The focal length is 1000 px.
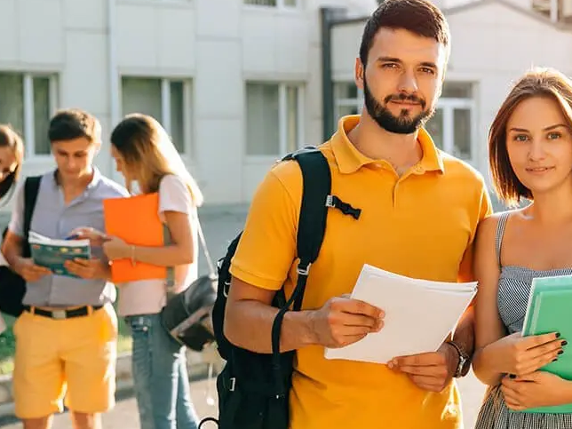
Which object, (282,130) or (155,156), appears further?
(282,130)

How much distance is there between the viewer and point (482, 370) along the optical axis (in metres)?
2.65

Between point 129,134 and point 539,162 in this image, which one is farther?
point 129,134

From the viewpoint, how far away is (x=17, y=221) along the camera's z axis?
5.15 metres

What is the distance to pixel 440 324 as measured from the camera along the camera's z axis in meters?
2.50

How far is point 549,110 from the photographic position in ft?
8.92

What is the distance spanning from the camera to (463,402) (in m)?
7.24

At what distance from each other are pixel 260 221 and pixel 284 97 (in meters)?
22.6

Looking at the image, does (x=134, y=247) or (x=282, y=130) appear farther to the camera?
(x=282, y=130)

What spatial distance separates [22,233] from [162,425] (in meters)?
1.23

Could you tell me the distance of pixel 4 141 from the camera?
4.99 metres

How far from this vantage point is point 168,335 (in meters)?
4.80

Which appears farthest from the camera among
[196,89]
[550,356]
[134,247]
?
[196,89]

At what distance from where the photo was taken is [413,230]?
2.74 metres

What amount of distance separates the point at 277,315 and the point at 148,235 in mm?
2348

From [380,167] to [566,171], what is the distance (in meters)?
0.52

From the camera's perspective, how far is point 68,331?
4799mm

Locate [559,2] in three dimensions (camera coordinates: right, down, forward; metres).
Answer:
(8.32, -6.47, 30.14)

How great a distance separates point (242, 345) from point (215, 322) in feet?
0.79

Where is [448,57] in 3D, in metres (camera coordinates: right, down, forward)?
(0.46, -0.45, 2.85)

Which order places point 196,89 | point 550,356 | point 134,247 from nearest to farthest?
point 550,356 < point 134,247 < point 196,89

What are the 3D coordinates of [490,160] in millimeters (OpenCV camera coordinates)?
(618, -164, 2991)

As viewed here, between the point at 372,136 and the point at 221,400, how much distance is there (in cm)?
89
